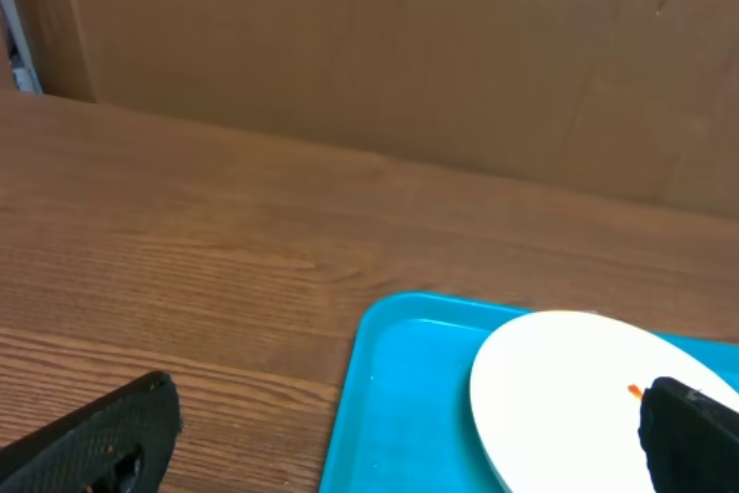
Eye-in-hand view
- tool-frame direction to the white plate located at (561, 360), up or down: down
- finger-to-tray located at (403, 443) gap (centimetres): 19.5
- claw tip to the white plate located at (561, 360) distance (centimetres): 27.3
